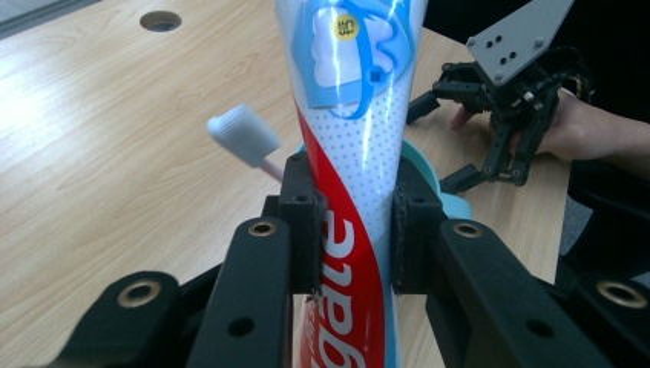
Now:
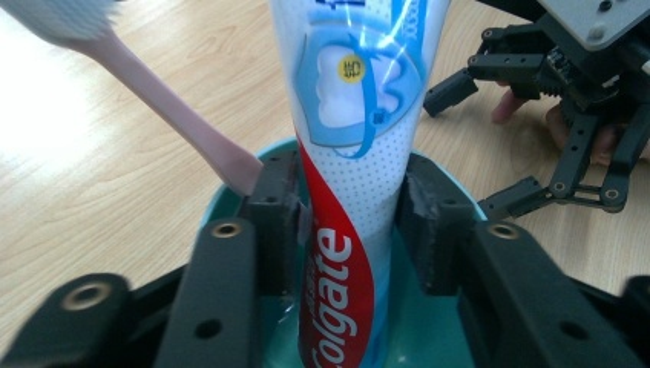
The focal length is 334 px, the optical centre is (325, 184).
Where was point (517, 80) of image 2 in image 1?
[465, 100]
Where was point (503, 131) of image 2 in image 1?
[458, 135]
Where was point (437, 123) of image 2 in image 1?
[411, 129]
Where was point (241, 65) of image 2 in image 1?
[266, 83]
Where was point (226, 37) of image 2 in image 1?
[252, 62]
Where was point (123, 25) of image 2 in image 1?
[171, 51]
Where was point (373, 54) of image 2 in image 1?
moved
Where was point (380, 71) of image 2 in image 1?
moved
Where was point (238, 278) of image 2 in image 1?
on the gripper
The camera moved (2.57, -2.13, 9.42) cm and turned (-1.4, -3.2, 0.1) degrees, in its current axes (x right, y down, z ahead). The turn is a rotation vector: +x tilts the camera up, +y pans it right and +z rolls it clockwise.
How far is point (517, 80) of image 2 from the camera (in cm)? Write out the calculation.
Same point in image 1: (465, 100)
Lens distortion: small
Corrected for the turn = (465, 100) rotated by (1.4, 3.2, -0.1) degrees = (488, 89)
Shift in x = 488 − 517 = -29 px
Pixels from centre = 488 − 325 = 163 px
Depth = (focal length × move right − pixels from centre × move ahead) ÷ shift = (334 × 2.57 − 163 × 9.42) ÷ (-29) = (858.38 − 1535.46) ÷ (-29) = -677.08 ÷ (-29) = 23.3 cm
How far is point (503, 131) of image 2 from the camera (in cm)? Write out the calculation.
Same point in image 1: (458, 135)
Lens distortion: small
Corrected for the turn = (458, 135) rotated by (1.4, 3.2, -0.1) degrees = (481, 125)
Shift in x = 481 − 503 = -22 px
Pixels from centre = 481 − 325 = 156 px
Depth = (focal length × move right − pixels from centre × move ahead) ÷ shift = (334 × 2.57 − 156 × 9.42) ÷ (-22) = (858.38 − 1469.52) ÷ (-22) = -611.14 ÷ (-22) = 27.8 cm
